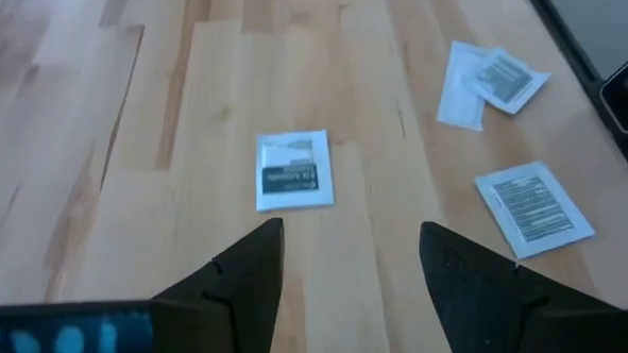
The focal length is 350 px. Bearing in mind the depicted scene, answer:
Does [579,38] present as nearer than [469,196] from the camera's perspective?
No

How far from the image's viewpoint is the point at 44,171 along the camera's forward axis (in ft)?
0.784

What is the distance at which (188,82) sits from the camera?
277 mm

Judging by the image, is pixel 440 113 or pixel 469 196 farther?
pixel 440 113

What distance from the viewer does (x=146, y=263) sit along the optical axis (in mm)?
206

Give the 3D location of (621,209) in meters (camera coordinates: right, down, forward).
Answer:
(0.198, 0.022, 0.213)

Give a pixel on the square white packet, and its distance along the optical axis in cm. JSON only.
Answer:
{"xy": [295, 170], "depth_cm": 23.2}

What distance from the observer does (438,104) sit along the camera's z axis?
0.851 feet

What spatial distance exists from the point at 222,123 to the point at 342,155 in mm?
92

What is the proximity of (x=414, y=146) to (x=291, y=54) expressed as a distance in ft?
0.428

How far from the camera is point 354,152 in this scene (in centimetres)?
24.0

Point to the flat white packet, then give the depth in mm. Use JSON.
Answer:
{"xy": [533, 206], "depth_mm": 215}

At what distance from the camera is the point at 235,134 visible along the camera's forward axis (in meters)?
0.250

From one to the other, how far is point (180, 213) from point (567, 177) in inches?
10.17

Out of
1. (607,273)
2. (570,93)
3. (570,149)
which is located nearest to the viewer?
(607,273)

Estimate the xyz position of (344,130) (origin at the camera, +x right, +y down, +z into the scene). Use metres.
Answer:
(0.023, -0.034, 0.250)

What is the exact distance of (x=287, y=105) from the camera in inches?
10.33

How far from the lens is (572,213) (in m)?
0.212

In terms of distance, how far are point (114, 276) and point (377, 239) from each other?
0.156 m
